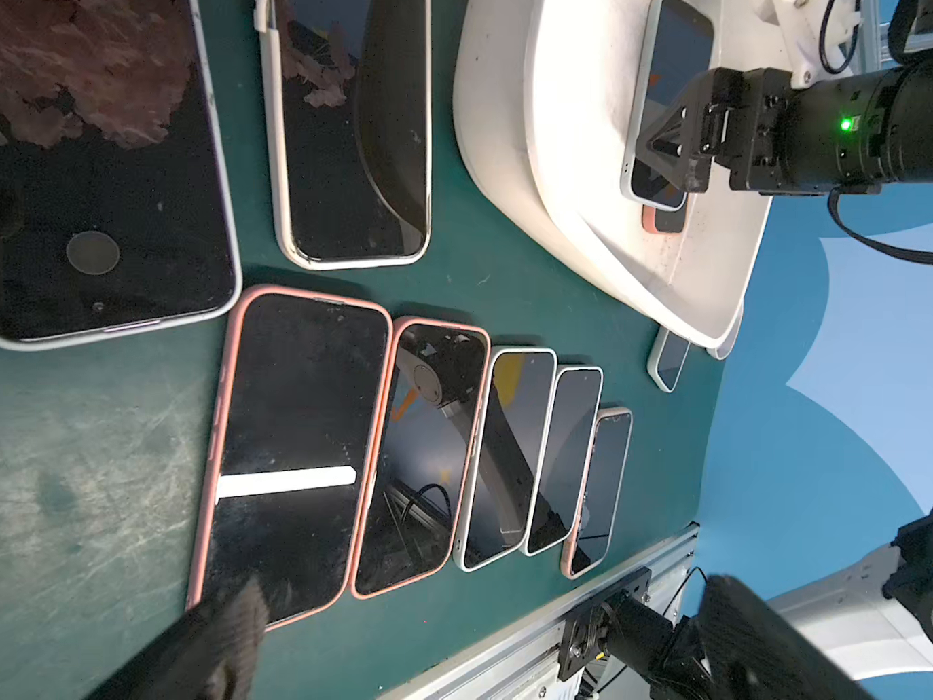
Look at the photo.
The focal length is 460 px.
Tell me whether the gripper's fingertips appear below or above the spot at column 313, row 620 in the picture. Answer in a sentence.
In the picture, the gripper's fingertips are above the spot at column 313, row 620.

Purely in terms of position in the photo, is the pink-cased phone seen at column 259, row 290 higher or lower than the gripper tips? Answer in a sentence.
In the photo, the pink-cased phone seen at column 259, row 290 appears higher than the gripper tips.

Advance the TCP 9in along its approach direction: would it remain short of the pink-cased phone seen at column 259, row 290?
no

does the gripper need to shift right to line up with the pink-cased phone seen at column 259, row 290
no

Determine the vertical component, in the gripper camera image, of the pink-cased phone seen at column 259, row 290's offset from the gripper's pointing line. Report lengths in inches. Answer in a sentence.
You need 0.7in up.

